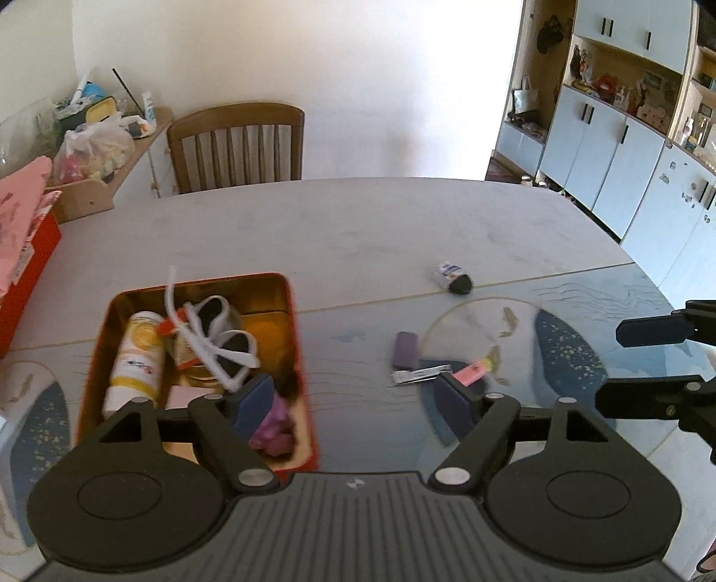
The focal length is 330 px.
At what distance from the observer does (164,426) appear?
0.08 m

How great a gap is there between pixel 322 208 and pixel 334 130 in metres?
0.76

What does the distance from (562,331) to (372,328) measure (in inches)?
9.41

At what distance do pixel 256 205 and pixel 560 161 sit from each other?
2539 mm

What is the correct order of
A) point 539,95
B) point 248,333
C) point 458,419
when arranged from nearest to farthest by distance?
point 458,419 < point 248,333 < point 539,95

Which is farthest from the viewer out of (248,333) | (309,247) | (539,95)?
(539,95)

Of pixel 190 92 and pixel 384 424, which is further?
pixel 190 92

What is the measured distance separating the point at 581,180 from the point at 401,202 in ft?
7.32

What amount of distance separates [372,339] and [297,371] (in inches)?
4.60

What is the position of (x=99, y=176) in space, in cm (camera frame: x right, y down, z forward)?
(-51.6, -24.6, 49.8)

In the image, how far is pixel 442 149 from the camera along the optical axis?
49.57 inches

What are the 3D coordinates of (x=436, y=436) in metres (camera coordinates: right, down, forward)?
(0.070, 0.118, 0.263)

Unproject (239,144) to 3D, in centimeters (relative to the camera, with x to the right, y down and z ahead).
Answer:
(-38.8, -51.6, 99.5)

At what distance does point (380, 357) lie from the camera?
1.047 feet

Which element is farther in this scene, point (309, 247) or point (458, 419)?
point (309, 247)

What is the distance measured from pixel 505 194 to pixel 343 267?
0.41m

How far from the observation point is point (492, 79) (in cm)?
105.8

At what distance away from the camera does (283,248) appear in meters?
0.42

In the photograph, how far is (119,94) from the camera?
70.9cm

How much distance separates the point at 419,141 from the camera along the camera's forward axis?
121.4 centimetres

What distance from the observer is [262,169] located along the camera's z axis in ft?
3.51

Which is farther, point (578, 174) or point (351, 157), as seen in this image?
point (578, 174)

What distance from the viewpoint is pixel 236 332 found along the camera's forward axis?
255mm
